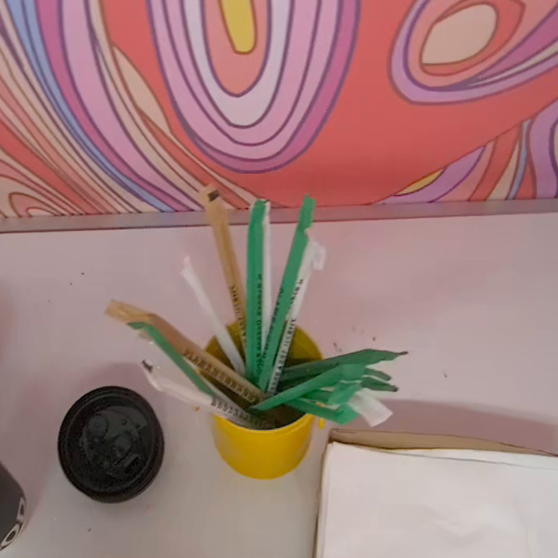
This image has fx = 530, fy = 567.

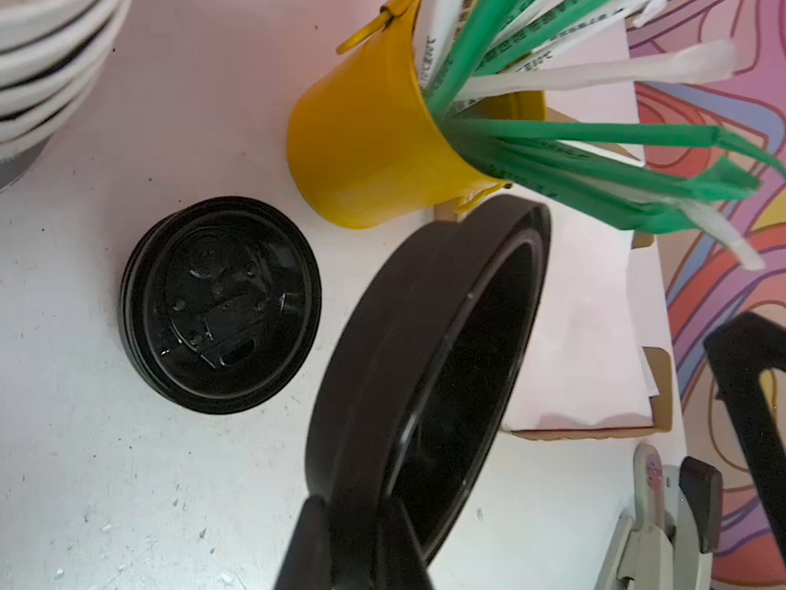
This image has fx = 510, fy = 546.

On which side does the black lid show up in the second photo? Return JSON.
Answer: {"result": "left"}
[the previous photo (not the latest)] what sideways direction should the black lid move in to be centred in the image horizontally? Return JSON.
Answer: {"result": "right"}
